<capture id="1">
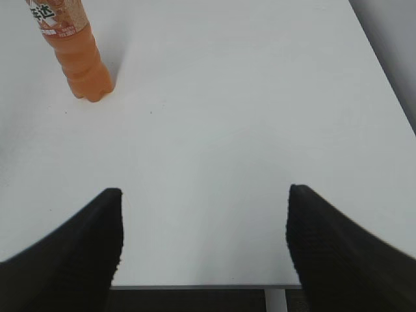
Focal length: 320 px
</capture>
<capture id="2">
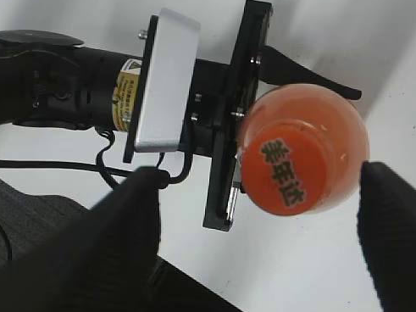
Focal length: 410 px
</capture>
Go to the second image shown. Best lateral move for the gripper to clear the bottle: left.
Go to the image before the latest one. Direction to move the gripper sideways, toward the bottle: left.
